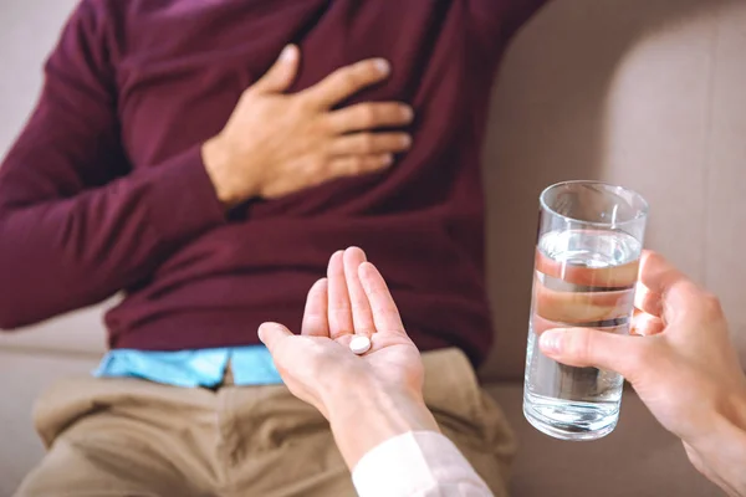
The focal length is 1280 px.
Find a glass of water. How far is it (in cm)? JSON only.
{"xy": [581, 298], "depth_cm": 71.2}
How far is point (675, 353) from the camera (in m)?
0.708
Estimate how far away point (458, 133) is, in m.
0.990
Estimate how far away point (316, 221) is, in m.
0.957
